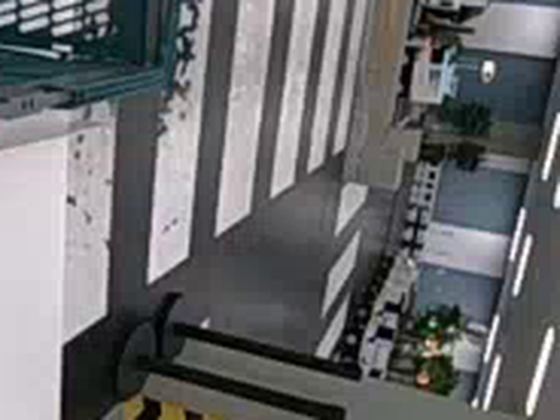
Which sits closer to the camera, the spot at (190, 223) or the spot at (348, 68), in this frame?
The spot at (190, 223).
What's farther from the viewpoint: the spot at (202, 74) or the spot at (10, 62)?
The spot at (202, 74).
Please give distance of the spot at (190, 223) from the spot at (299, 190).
Approximately 2.13 m.
